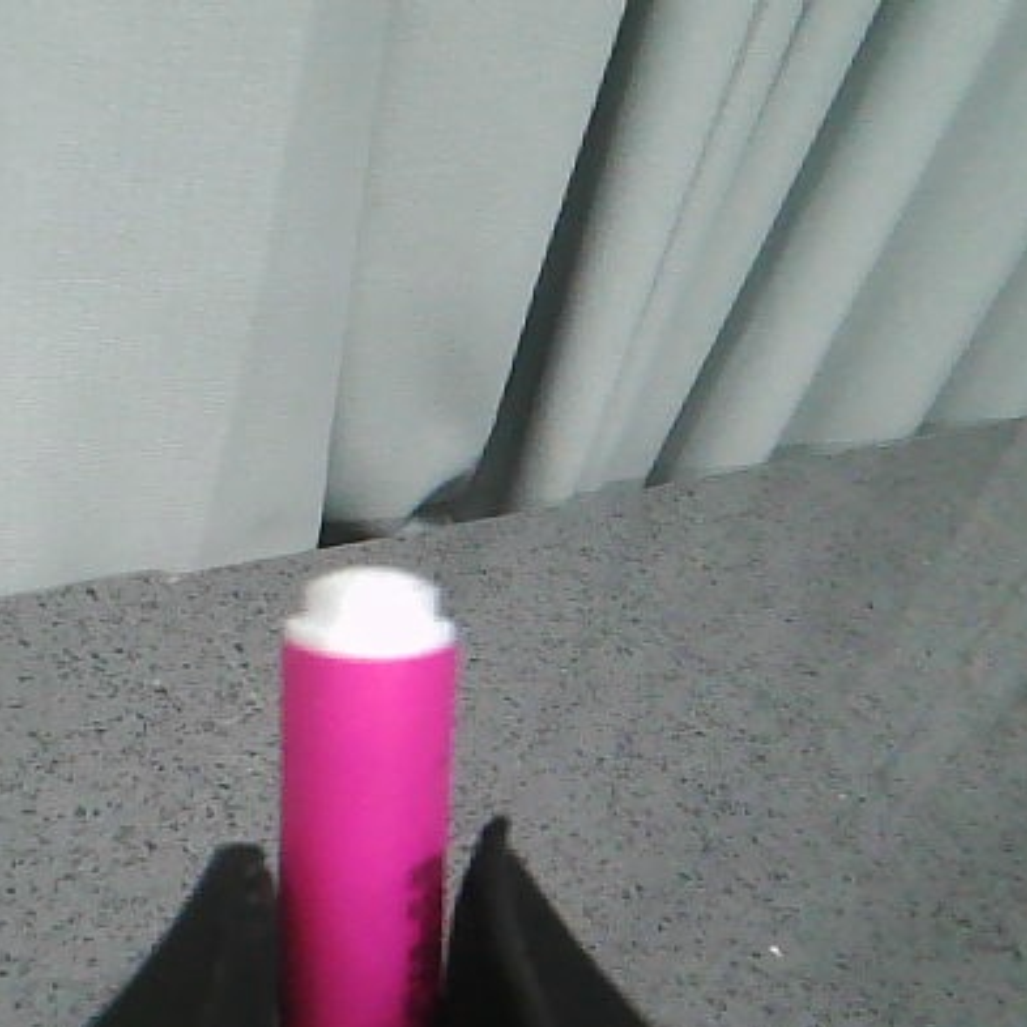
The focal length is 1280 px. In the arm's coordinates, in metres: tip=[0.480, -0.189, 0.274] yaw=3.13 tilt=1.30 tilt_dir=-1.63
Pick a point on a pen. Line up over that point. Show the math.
Pen: pixel (367, 787)
Spot straight below the gripper: (368, 941)
Offset right in the picture: about -0.006 m
Offset up in the picture: about -0.007 m, ignoring height (the point only appears above the landing spot because of the viewpoint)
Picture right, in the arm's axes = (cos(yaw), sin(yaw)) = (cos(3.13), sin(3.13)) = (-1.000, 0.012)
Picture up, in the arm's axes = (-sin(yaw), cos(yaw)) = (-0.012, -1.000)
Move = offset right * picture right + offset up * picture up = -0.006 * (-1.000, 0.012) + (-0.007) * (-0.012, -1.000) = (0.006, 0.007) m
Goal = tip + move = (0.480, -0.189) + (0.006, 0.007) = (0.486, -0.182) m
Distance to move = sqrt(0.006^2 + 0.007^2) = 0.009 m
Already lined up (within 0.02 m)? 0.009 < 0.02, so yes
